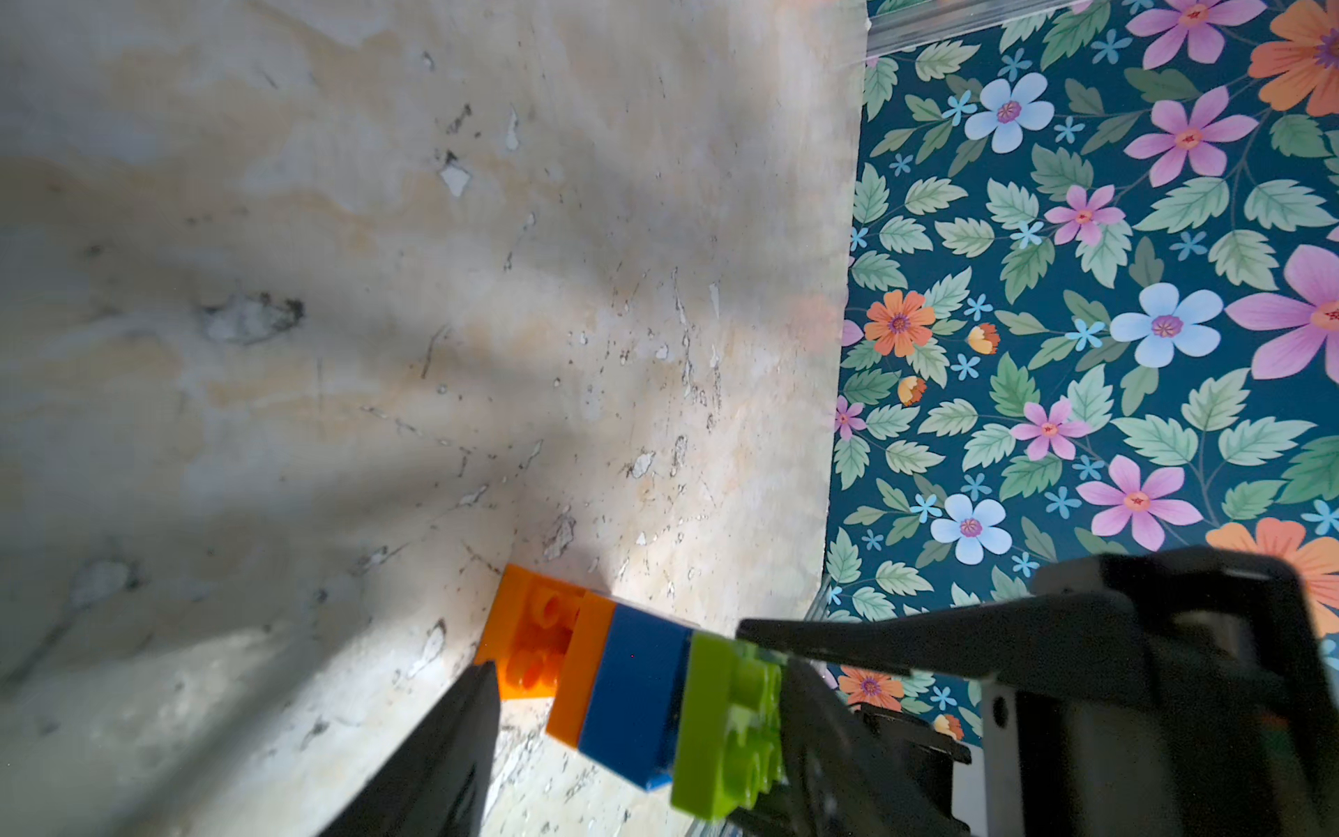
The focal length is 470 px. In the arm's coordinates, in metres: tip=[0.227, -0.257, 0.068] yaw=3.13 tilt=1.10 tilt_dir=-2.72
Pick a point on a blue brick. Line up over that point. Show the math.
Blue brick: at (630, 696)
Spot straight below the gripper: (459, 617)
Offset right in the picture ≈ 0.005 m
Offset up in the picture ≈ -0.007 m
Picture right, in the arm's axes = (cos(yaw), sin(yaw)) = (cos(3.13), sin(3.13)) = (-1.000, 0.012)
Picture up, in the arm's axes = (-sin(yaw), cos(yaw)) = (-0.012, -1.000)
Move = offset right × picture right + offset up × picture up = 0.005 × (-1.000, 0.012) + (-0.007) × (-0.012, -1.000) = (-0.005, 0.007) m
Target = tip + move = (0.227, -0.257) + (-0.005, 0.007) = (0.222, -0.250) m
Length of the move = √((-0.005)² + 0.007²) = 0.009 m
Lined up to begin with (within 0.02 m)? 0.009 < 0.02, so yes
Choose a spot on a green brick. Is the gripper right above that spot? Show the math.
Green brick: at (724, 731)
Spot straight below the gripper: (459, 617)
Offset right in the picture ≈ 0.006 m
Offset up in the picture ≈ -0.008 m
Picture right, in the arm's axes = (cos(yaw), sin(yaw)) = (cos(3.13), sin(3.13)) = (-1.000, 0.012)
Picture up, in the arm's axes = (-sin(yaw), cos(yaw)) = (-0.012, -1.000)
Move = offset right × picture right + offset up × picture up = 0.006 × (-1.000, 0.012) + (-0.008) × (-0.012, -1.000) = (-0.006, 0.008) m
Target = tip + move = (0.227, -0.257) + (-0.006, 0.008) = (0.221, -0.249) m
Length of the move = √((-0.006)² + 0.008²) = 0.010 m
Lined up (within 0.02 m)? 0.010 < 0.02, so yes
